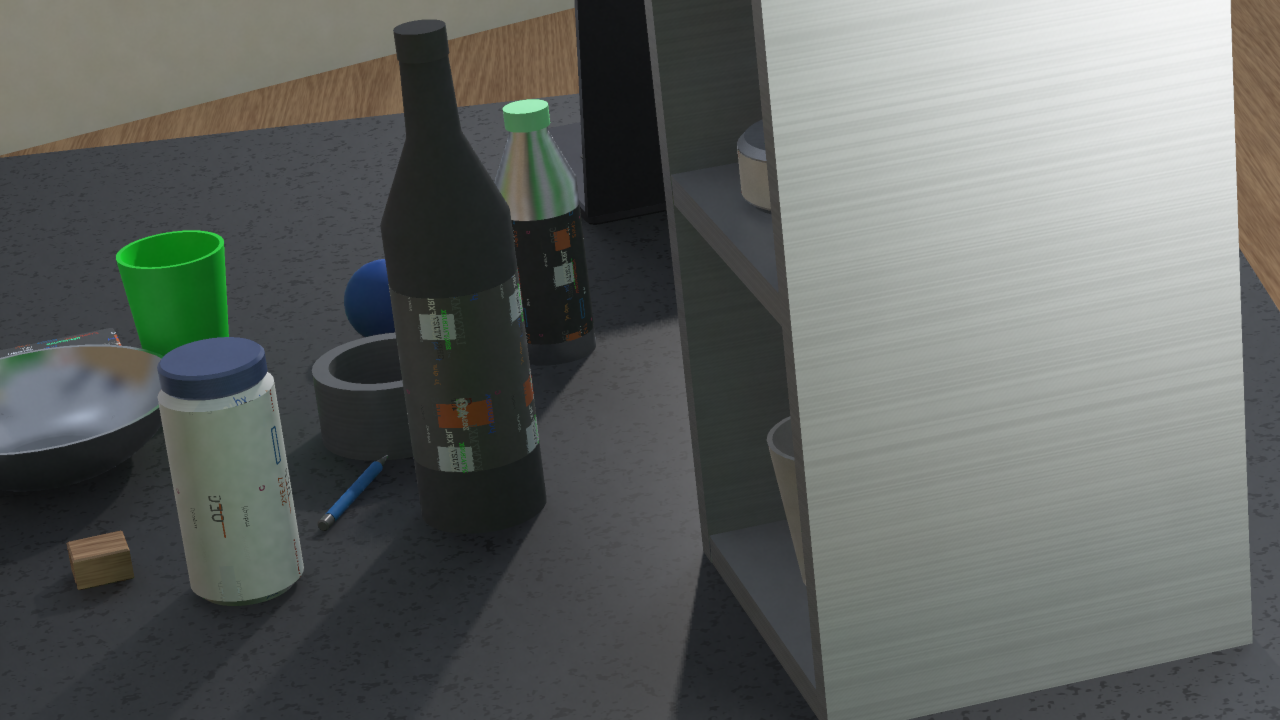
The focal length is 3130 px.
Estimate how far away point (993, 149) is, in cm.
149.5
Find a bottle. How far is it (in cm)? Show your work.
Position in the image: (546, 237)
Edges: (520, 101), (570, 361)
Apparent size = √((570 − 520)² + (361 − 101)²) = 265 px
Physical size ≈ 17.9 cm
Depth = focal length × physical size ÷ apparent size = 3130 × 17.9 ÷ 265 = 211.4 cm
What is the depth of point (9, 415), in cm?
206.6
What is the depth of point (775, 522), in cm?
178.5
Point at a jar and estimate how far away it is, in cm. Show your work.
Position in the image: (229, 471)
Edges: (207, 339), (251, 603)
Apparent size = √((251 − 207)² + (603 − 339)²) = 268 px
Physical size ≈ 15.3 cm
Depth = focal length × physical size ÷ apparent size = 3130 × 15.3 ÷ 268 = 178.7 cm
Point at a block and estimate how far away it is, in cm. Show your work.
Position in the image: (100, 560)
Edges: (71, 566), (129, 554)
Apparent size = √((129 − 71)² + (566 − 554)²) = 59 px
Physical size ≈ 3.4 cm
Depth = focal length × physical size ÷ apparent size = 3130 × 3.4 ÷ 59 = 180.4 cm
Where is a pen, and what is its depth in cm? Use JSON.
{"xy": [351, 494], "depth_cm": 191.1}
